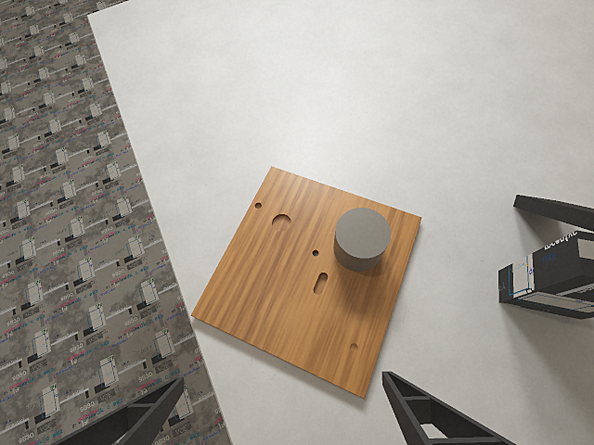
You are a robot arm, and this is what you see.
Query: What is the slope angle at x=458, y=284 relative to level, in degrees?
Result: About 0°
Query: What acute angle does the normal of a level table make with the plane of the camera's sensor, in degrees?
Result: About 66°
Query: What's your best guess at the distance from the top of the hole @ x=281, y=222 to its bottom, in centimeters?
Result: About 0.5 cm
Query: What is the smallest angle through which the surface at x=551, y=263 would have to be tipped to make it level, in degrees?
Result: About 90°
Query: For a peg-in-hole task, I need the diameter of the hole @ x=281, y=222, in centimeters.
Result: About 2.3 cm
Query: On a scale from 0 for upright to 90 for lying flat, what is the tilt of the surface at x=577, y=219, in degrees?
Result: About 0°
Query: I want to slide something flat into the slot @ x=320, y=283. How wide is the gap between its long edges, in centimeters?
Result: About 1.0 cm
